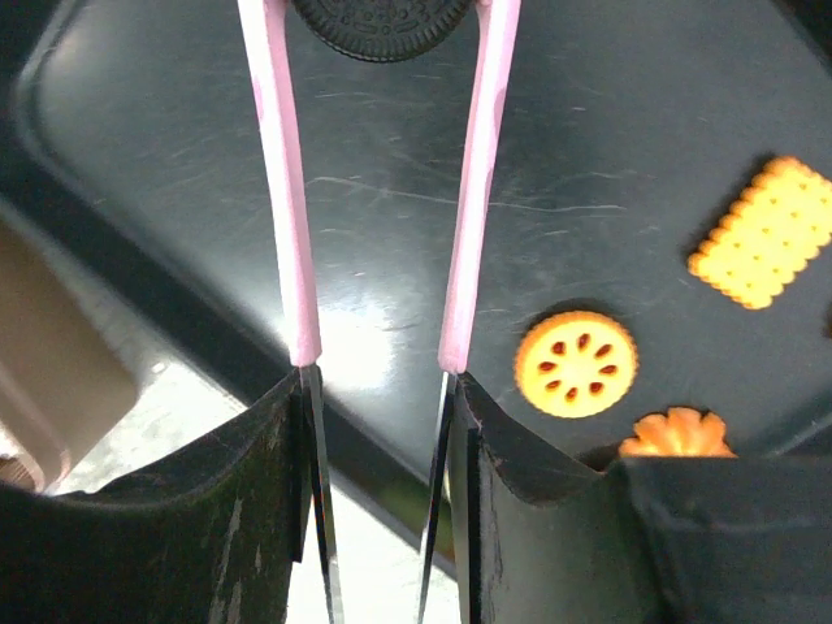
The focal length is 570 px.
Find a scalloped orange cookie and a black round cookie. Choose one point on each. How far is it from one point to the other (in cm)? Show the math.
Scalloped orange cookie: pixel (785, 217), depth: about 18.8 cm
Black round cookie: pixel (384, 31), depth: about 12.2 cm
Gap across the image: about 13.5 cm
Depth gap = 18.8 - 12.2 = 6.6 cm
Straight-line distance = sqrt(gap across the image^2 + depth gap^2) = sqrt(13.5^2 + 6.6^2) = 15.0 cm
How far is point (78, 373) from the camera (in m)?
0.22
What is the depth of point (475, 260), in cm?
12.4
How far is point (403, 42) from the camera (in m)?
0.12
